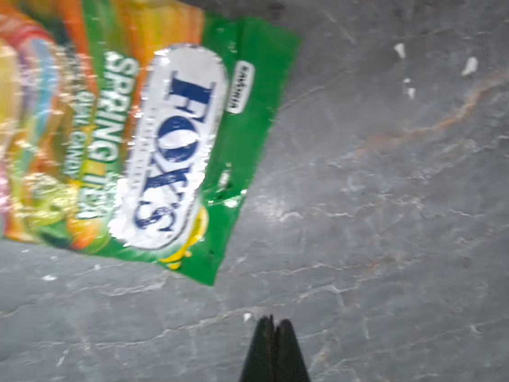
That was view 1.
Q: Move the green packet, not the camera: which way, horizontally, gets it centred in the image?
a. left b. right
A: b. right
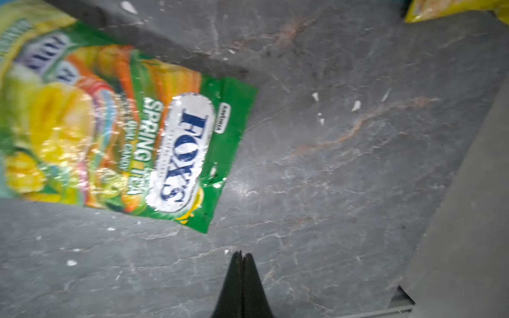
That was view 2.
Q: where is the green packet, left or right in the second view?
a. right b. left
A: b. left
